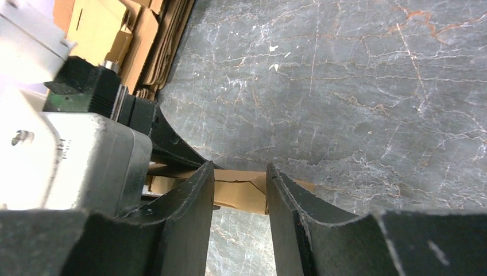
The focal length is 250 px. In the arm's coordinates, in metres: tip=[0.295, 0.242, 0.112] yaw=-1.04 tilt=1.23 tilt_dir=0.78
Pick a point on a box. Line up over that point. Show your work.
Box: pixel (240, 191)
Spot straight below the gripper: (239, 166)
Error right in the picture: about -0.017 m
Error up in the picture: about -0.012 m
Picture right, in the arm's axes = (cos(yaw), sin(yaw)) = (cos(-1.04), sin(-1.04)) = (0.506, -0.862)
Picture up, in the arm's axes = (-sin(yaw), cos(yaw)) = (0.862, 0.506)
Move = error right * picture right + error up * picture up = -0.017 * (0.506, -0.862) + (-0.012) * (0.862, 0.506) = (-0.019, 0.009) m
Goal = tip + move = (0.295, 0.242) + (-0.019, 0.009) = (0.276, 0.251) m
Length of the move = sqrt((-0.019)^2 + 0.009^2) = 0.021 m
Lined up before moving (within 0.02 m)? 0.021 >= 0.02, so no
